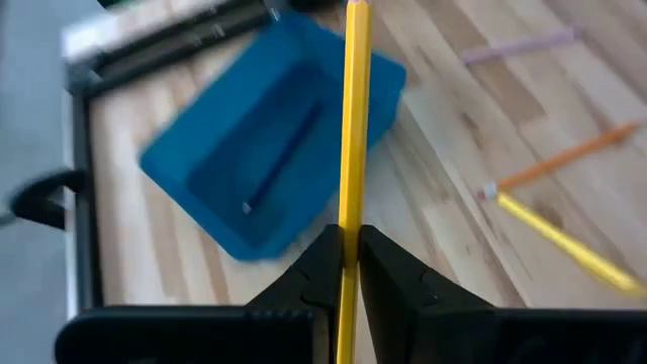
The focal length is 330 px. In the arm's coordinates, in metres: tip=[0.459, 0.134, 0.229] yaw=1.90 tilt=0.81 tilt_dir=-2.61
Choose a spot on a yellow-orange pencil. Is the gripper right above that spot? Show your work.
Yellow-orange pencil: at (623, 131)
Where the gripper would land: (388, 305)
Offset right in the image ~ 0.257 m
Offset up in the image ~ 0.164 m
Image right, in the arm's axes = (cos(yaw), sin(yaw)) = (cos(1.90), sin(1.90)) = (-0.323, 0.946)
Image up, in the arm's axes = (-sin(yaw), cos(yaw)) = (-0.946, -0.323)
Move = offset right * image right + offset up * image up = 0.257 * (-0.323, 0.946) + 0.164 * (-0.946, -0.323) = (-0.238, 0.190) m
Target = tip + move = (0.459, 0.134) + (-0.238, 0.190) = (0.221, 0.324) m
Length of the move = sqrt((-0.238)**2 + 0.190**2) = 0.305 m
Lined up (within 0.02 m)? 0.305 >= 0.02, so no
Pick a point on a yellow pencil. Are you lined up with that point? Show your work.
Yellow pencil: at (598, 266)
Where the gripper would land: (388, 305)
Offset right in the image ~ 0.191 m
Offset up in the image ~ 0.028 m
Image right, in the arm's axes = (cos(yaw), sin(yaw)) = (cos(1.90), sin(1.90)) = (-0.323, 0.946)
Image up, in the arm's axes = (-sin(yaw), cos(yaw)) = (-0.946, -0.323)
Move = offset right * image right + offset up * image up = 0.191 * (-0.323, 0.946) + 0.028 * (-0.946, -0.323) = (-0.088, 0.172) m
Target = tip + move = (0.459, 0.134) + (-0.088, 0.172) = (0.371, 0.306) m
Length of the move = sqrt((-0.088)**2 + 0.172**2) = 0.193 m
Lined up (within 0.02 m)? 0.193 >= 0.02, so no
